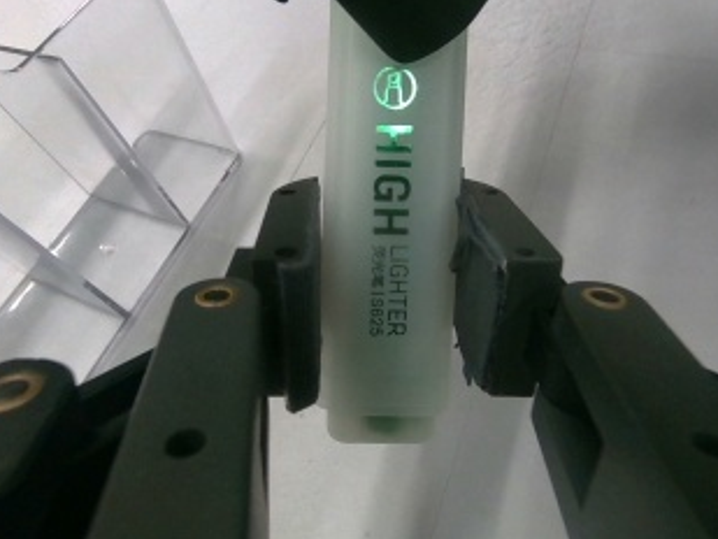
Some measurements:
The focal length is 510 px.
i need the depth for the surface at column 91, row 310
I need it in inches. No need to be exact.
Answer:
7
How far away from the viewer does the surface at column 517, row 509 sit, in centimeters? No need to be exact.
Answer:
13
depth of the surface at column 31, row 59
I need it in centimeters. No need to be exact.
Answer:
12
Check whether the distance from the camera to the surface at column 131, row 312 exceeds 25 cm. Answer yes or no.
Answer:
No.
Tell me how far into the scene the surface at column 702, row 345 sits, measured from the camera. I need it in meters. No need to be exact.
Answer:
0.15
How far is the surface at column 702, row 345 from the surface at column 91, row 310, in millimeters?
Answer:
204
